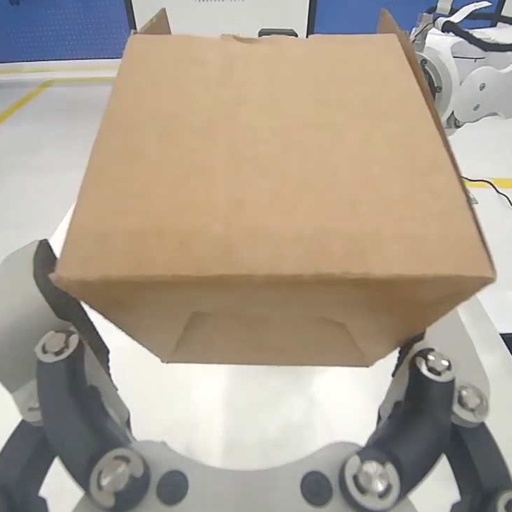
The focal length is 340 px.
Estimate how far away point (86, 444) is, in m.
0.065
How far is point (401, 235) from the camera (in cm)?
6.5
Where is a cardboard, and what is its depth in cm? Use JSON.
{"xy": [273, 204], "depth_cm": 7.0}
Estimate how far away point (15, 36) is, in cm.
280.5
